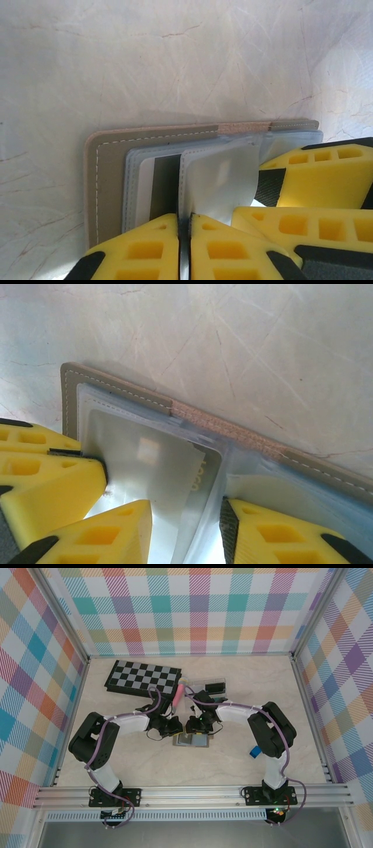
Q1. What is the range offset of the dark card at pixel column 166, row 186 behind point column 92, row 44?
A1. ~2.3 cm.

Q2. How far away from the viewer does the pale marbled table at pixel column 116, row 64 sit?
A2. ~7.3 cm.

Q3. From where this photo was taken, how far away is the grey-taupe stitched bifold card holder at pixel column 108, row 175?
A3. ~7.6 cm.

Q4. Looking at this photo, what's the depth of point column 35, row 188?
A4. ~7.0 cm.

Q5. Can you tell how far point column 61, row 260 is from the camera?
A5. ~8.2 cm.

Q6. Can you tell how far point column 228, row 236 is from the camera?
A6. ~7.0 cm.

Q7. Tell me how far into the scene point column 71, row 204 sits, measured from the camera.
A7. ~7.8 cm.

